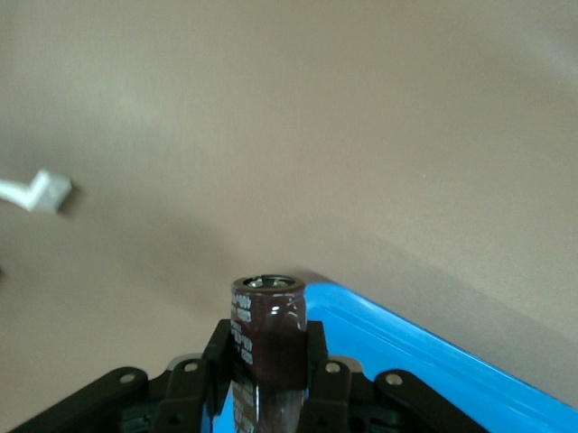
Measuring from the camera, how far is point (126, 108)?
0.842 feet

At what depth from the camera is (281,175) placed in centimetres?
26.0

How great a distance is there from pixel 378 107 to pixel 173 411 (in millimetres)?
238

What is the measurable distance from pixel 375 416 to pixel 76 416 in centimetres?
8.4

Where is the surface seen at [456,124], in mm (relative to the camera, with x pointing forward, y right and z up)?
(263, 124, 72)

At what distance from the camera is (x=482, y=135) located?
26.3 cm

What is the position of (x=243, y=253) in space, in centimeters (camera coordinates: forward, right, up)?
(26.1, -3.6, -2.4)

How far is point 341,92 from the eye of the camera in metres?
0.260

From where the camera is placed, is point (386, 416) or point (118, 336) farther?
point (118, 336)

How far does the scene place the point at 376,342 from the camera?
0.263m

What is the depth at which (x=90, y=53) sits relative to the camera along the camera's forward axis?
0.255 m

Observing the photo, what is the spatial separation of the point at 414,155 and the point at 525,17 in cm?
13.5

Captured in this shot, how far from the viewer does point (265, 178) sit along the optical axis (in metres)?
0.260

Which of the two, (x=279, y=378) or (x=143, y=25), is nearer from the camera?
(x=279, y=378)

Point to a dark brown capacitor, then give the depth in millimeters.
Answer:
(268, 330), 127 millimeters

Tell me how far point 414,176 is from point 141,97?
21.1 centimetres

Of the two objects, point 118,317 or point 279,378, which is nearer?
point 279,378

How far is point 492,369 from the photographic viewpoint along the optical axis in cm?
23.5
